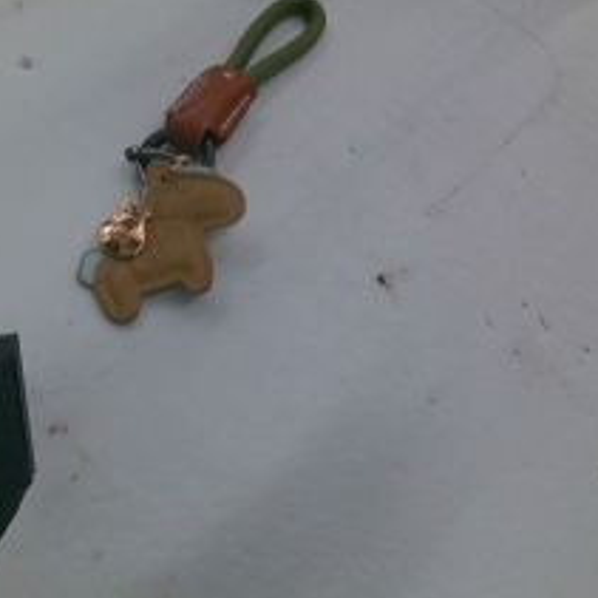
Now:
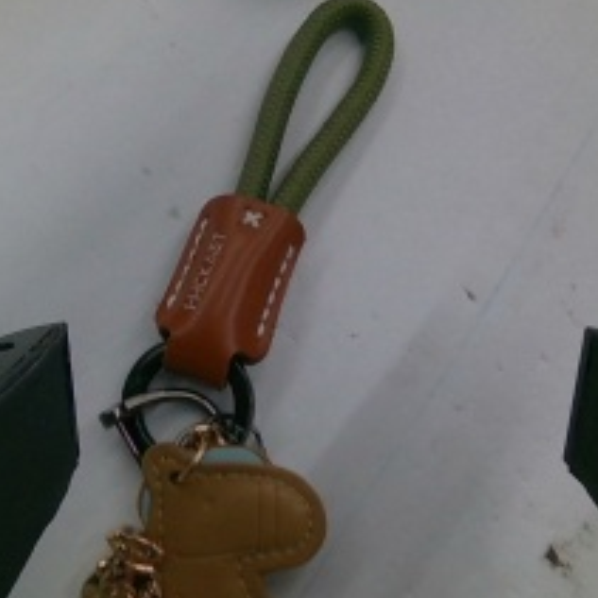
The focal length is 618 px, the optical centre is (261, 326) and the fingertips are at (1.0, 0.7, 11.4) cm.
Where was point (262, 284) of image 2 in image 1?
[228, 106]
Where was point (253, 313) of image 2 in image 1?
[221, 116]
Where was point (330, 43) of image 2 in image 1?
[288, 21]
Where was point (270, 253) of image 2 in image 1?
[236, 94]
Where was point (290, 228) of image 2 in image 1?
[249, 86]
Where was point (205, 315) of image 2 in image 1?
[193, 112]
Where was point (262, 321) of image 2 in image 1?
[225, 122]
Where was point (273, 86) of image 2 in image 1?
[252, 26]
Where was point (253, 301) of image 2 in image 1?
[221, 111]
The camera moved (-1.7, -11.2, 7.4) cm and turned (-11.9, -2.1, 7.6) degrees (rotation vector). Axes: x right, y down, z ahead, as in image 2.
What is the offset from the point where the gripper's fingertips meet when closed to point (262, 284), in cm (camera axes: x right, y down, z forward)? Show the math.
Same point in image 1: (228, 106)
Lens distortion: small
With the camera's turn undone = (228, 106) rotated by (11.9, 2.1, -7.6) degrees = (208, -46)
Parallax in y = -46 − 284 = -330 px
Pixels from centre = -46 − 326 = -372 px
Depth = (focal length × move down − pixels from centre × move ahead) / parallax = (618 × (-11.2) − (-372) × 7.4) / (-330) = (-6921.6 − (-2752.8)) / (-330) = -4168.8 / (-330) = 12.6 cm
Right of the camera = (x − centre x) × depth / focal length = (262 − 261) × 12.6 / 618 = 0.0 cm
Down from the camera = (y − centre y) × depth / focal length = (284 − 326) × 12.6 / 618 = -0.9 cm
From the fingertips = (right, down, depth) − fingertips = (0.0, -0.9, 12.6) − (1.0, 0.7, 11.4) = (-1.0, -1.6, 1.2) cm
Between the fingers? no
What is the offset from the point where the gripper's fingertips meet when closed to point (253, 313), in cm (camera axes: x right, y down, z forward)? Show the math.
Same point in image 1: (221, 116)
Lens distortion: small
With the camera's turn undone = (221, 116) rotated by (11.9, 2.1, -7.6) degrees = (202, -33)
Parallax in y = -33 − 313 = -346 px
Pixels from centre = -33 − 326 = -359 px
Depth = (focal length × move down − pixels from centre × move ahead) / parallax = (618 × (-11.2) − (-359) × 7.4) / (-346) = (-6921.6 − (-2656.6)) / (-346) = -4265 / (-346) = 12.3 cm
Right of the camera = (x − centre x) × depth / focal length = (253 − 261) × 12.3 / 618 = -0.2 cm
Down from the camera = (y − centre y) × depth / focal length = (313 − 326) × 12.3 / 618 = -0.3 cm
From the fingertips = (right, down, depth) − fingertips = (-0.2, -0.3, 12.3) − (1.0, 0.7, 11.4) = (-1.2, -1.0, 0.9) cm
Between the fingers? maybe
